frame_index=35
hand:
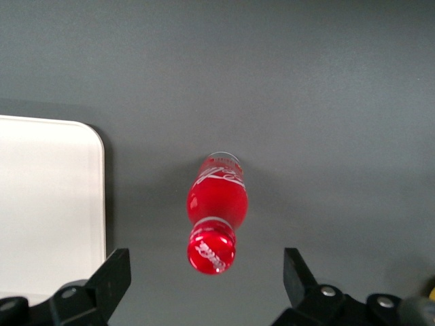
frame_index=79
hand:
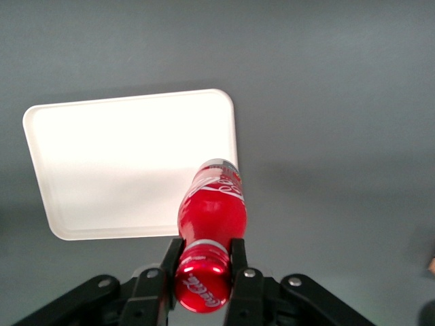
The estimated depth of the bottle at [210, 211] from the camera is 7 inches.
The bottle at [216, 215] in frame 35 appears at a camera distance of 7 inches.
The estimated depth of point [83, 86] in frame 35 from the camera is 12 inches.
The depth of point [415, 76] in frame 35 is 12 inches.
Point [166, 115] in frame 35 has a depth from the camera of 12 inches.
